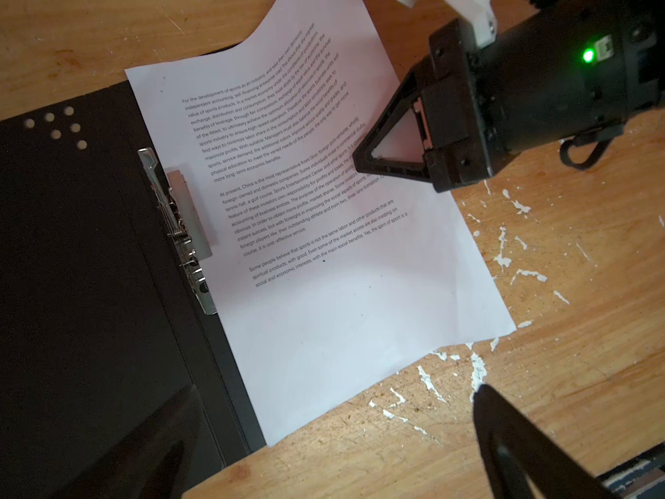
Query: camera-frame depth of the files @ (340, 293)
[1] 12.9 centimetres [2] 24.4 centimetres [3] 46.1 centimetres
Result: 2
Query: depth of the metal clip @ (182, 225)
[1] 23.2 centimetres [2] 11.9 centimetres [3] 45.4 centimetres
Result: 1
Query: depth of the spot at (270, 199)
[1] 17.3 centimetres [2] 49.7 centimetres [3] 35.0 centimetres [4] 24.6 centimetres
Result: 4
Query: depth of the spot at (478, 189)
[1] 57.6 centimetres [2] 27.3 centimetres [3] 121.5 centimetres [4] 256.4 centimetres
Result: 2
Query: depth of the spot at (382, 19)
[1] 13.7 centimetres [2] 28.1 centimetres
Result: 2
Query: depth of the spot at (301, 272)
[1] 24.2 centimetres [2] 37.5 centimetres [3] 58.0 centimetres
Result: 1
